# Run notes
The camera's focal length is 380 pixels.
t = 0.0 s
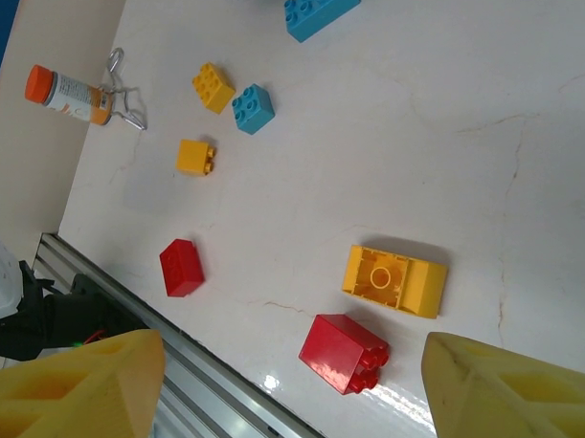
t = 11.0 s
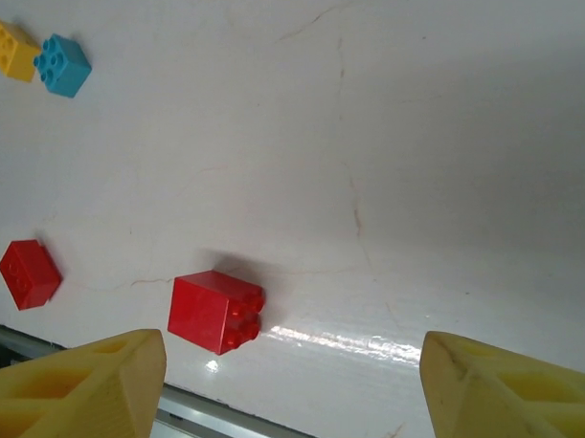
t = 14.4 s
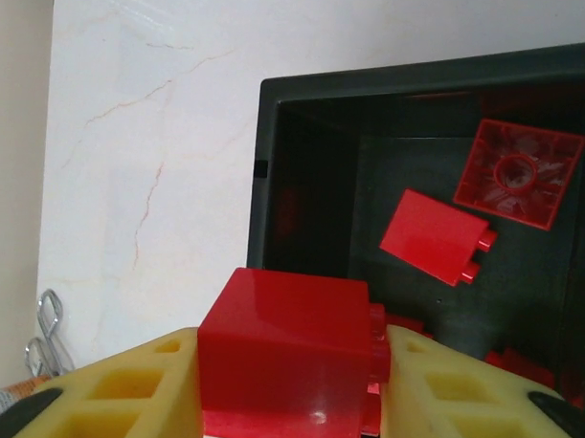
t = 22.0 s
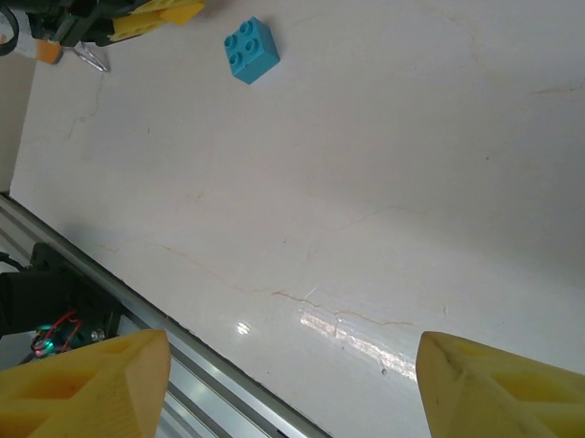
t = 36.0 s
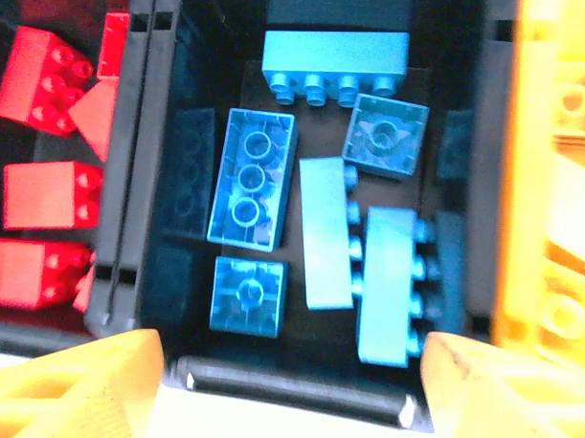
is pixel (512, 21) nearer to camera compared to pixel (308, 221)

yes

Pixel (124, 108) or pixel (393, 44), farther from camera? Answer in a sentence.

For pixel (124, 108) versus pixel (393, 44), the deeper object is pixel (393, 44).

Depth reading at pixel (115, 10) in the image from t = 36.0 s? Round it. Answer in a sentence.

The z-distance from the camera to pixel (115, 10) in the image from t = 36.0 s is 17 cm.

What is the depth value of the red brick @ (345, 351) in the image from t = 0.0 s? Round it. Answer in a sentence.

The red brick @ (345, 351) in the image from t = 0.0 s is at a depth of 22 cm.

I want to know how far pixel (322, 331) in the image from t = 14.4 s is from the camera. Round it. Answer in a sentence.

By my estimate, pixel (322, 331) in the image from t = 14.4 s is 8 cm from the camera.

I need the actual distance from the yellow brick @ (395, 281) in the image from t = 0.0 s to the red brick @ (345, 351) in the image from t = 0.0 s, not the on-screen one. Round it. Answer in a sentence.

As the crow flies, the yellow brick @ (395, 281) in the image from t = 0.0 s to the red brick @ (345, 351) in the image from t = 0.0 s is 5 cm.

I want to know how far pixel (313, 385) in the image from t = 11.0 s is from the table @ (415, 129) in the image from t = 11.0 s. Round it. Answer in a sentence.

The table @ (415, 129) in the image from t = 11.0 s lies at a distance from pixel (313, 385) in the image from t = 11.0 s of about 14 cm.

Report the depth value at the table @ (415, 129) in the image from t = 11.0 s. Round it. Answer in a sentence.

The camera's distance to the table @ (415, 129) in the image from t = 11.0 s comes out to 18 cm.

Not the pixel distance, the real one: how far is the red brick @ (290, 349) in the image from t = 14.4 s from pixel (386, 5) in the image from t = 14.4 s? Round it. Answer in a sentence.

In the real scene, the red brick @ (290, 349) in the image from t = 14.4 s and pixel (386, 5) in the image from t = 14.4 s are separated by 19 cm, point to point.

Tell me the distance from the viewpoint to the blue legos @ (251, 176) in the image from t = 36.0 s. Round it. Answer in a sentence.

In camera coordinates, the blue legos @ (251, 176) in the image from t = 36.0 s has a depth of 18 cm.

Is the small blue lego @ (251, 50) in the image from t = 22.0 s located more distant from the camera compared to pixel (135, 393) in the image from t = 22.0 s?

yes

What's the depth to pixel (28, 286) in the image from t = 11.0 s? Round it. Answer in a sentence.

By my estimate, pixel (28, 286) in the image from t = 11.0 s is 29 cm from the camera.

